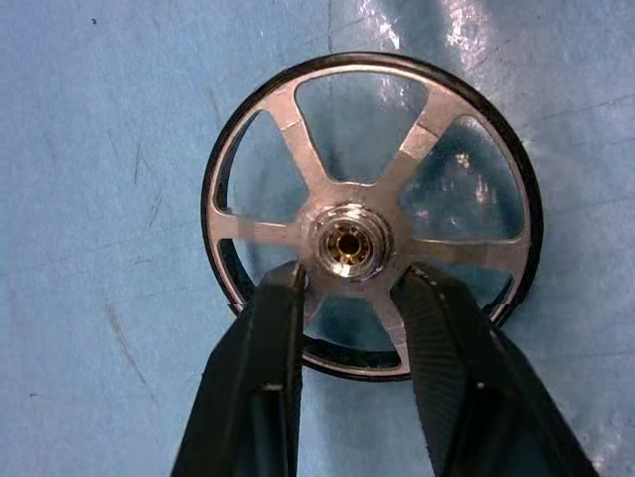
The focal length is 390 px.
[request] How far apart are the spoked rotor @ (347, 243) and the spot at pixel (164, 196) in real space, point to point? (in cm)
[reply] 8.4
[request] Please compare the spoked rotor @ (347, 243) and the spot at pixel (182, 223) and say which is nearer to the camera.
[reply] spoked rotor @ (347, 243)
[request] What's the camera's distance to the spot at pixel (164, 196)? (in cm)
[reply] 14.3
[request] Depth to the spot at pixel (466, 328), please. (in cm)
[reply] 6.7
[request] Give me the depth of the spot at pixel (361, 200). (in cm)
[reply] 9.0
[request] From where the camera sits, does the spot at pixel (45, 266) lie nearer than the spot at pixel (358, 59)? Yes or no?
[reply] no
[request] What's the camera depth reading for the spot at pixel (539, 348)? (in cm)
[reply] 10.1
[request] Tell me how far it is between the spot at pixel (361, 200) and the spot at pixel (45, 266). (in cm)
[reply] 15.2
